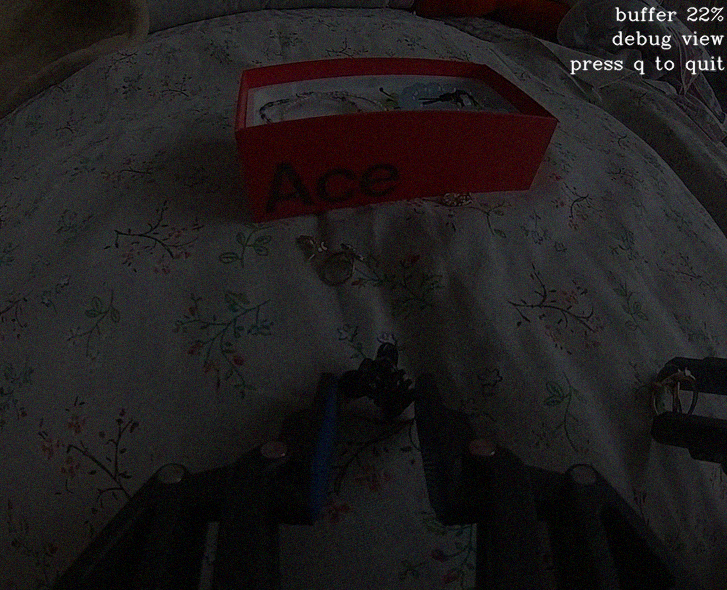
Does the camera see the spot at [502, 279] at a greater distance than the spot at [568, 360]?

Yes

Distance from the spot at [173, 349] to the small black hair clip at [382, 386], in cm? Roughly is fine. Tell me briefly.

My estimate is 9 cm.

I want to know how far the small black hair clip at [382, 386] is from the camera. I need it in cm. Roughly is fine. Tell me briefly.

That's 11 cm.

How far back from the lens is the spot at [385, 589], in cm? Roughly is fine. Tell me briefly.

It's roughly 8 cm from the lens.

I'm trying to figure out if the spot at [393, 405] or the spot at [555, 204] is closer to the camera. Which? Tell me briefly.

The spot at [393, 405] sits closer.

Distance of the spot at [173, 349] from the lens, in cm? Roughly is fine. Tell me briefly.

Close to 13 cm.

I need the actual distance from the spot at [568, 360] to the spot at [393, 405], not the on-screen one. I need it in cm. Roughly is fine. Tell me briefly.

8 cm or so.

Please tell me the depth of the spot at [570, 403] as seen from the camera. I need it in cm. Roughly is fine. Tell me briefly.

Approximately 11 cm.

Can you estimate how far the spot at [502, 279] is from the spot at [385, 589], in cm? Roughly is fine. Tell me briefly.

I get 14 cm.

